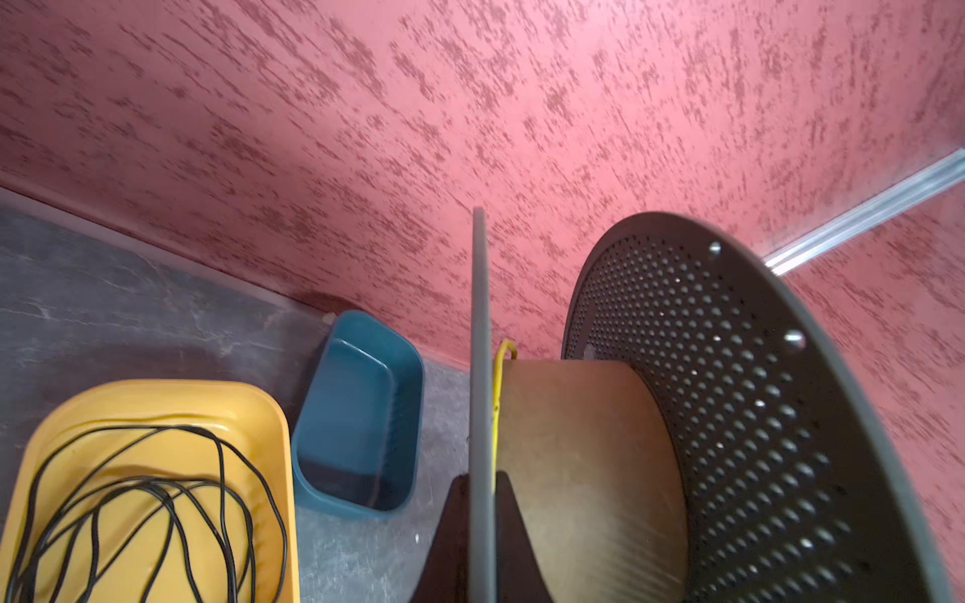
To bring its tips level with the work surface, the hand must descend 35.5 cm.
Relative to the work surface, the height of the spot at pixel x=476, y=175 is 31.6 cm.
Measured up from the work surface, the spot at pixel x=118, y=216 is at 0.0 cm.
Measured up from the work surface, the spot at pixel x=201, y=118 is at 17.1 cm.
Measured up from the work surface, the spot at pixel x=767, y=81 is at 63.1 cm.
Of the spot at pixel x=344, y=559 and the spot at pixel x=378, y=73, the spot at pixel x=378, y=73 is higher.
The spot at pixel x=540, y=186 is 36.4 cm above the work surface.
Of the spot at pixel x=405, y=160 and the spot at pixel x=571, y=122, the spot at pixel x=571, y=122 is higher.
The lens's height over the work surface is 42.1 cm.
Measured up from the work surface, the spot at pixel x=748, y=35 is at 61.7 cm.
